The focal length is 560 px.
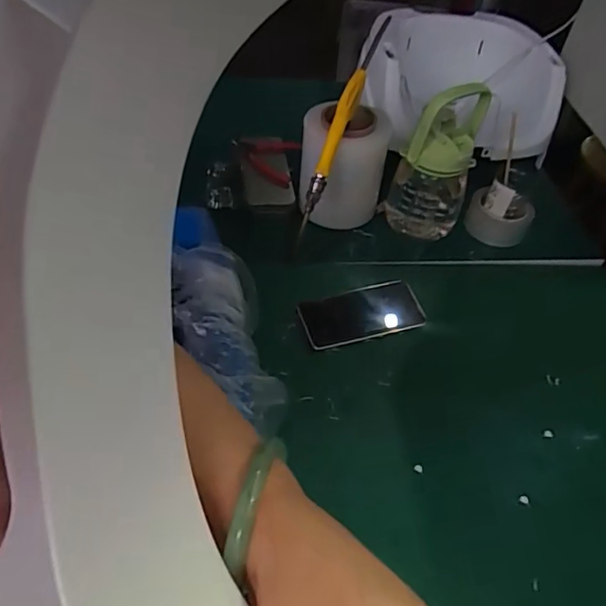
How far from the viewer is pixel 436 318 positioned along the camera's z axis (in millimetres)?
736

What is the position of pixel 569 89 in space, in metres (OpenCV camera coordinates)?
(0.393, -0.314, 0.840)

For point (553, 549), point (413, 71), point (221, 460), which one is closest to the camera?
point (221, 460)

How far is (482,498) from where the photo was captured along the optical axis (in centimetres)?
59.0

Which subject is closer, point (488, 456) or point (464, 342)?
point (488, 456)

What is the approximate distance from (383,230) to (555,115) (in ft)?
1.018

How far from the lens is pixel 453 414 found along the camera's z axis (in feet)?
2.127

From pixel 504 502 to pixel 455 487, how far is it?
52 millimetres

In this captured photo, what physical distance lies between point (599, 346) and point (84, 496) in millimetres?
652

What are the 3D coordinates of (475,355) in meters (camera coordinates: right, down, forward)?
(0.214, 0.065, 0.694)

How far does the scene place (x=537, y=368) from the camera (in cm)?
67.5

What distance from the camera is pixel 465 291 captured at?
2.574 feet

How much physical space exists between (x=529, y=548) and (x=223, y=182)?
0.674 m

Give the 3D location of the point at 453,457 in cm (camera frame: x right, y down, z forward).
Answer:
(16.6, 17.1, 61.5)

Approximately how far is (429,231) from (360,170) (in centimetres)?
15.3

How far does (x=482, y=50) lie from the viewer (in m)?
0.909

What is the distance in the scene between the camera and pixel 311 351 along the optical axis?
69.4cm

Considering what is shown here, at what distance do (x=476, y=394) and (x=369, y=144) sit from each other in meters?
0.353

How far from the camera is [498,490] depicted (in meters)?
0.594

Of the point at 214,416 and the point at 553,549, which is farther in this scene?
the point at 553,549

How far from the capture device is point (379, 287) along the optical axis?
0.754 m

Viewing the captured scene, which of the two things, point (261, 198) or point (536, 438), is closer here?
point (536, 438)

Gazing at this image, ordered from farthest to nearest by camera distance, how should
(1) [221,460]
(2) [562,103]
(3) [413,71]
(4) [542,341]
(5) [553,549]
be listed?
(3) [413,71] → (2) [562,103] → (4) [542,341] → (5) [553,549] → (1) [221,460]
